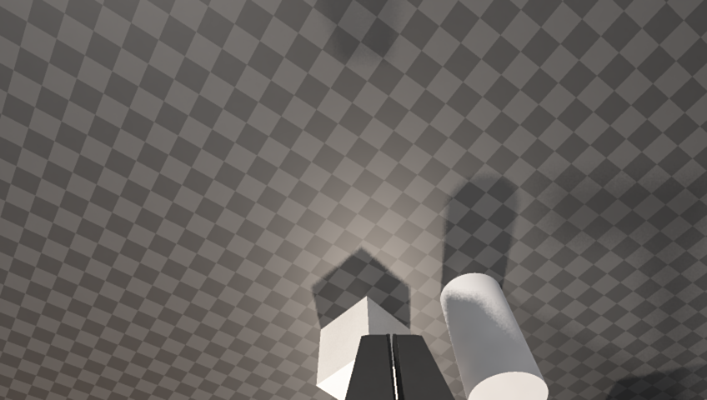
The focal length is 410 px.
Tell me: the cylinder at [488, 342] or the block at [347, 342], which is nearer the camera? Return JSON.
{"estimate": "cylinder"}

Is the point at [164, 241] nearer than 5 inches to the camera or not? Return JSON.
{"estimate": false}

I'm wondering how far the point at [164, 241] is from the block at [347, 342]. Measure in inches. Round it. Return JSON.
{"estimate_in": 4}

Which is further into the scene, the point at [243, 379] or the point at [438, 191]? Return JSON.
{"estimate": "point at [243, 379]"}

What is the depth value of the point at [88, 182], in inches? Round it. Return JSON.
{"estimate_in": 7}

Please compute the straight-line distance between the cylinder at [488, 342] and the point at [275, 232]. Measure in inches. Round it. Return JSON.
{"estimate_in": 4}

How far back from the lens is the point at [473, 328], in inches? Round it. Return JSON.
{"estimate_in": 7}

